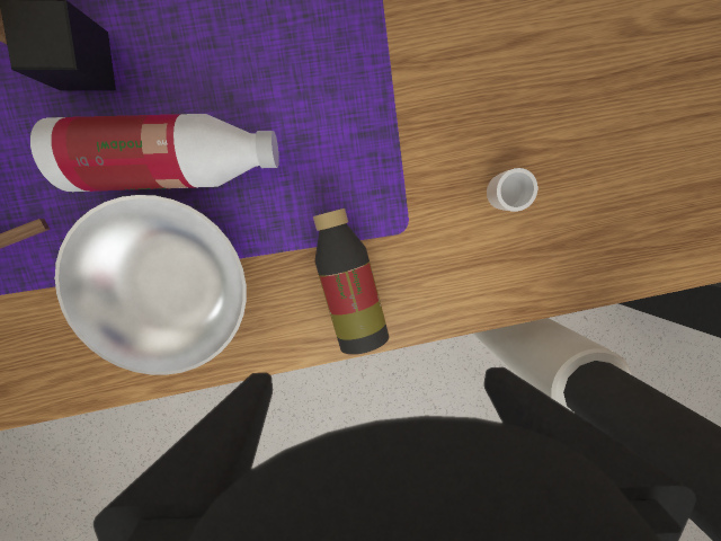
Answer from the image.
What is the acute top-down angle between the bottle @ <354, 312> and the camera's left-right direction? around 75 deg
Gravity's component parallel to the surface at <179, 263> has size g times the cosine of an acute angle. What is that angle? around 90 deg
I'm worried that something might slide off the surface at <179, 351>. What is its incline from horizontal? around 48 deg
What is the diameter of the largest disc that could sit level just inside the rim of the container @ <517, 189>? around 3.2 centimetres
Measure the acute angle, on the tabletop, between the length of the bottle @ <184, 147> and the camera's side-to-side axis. around 2 deg
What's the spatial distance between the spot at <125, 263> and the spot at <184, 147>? around 14.1 centimetres
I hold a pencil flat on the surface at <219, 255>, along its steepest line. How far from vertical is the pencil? around 55 deg
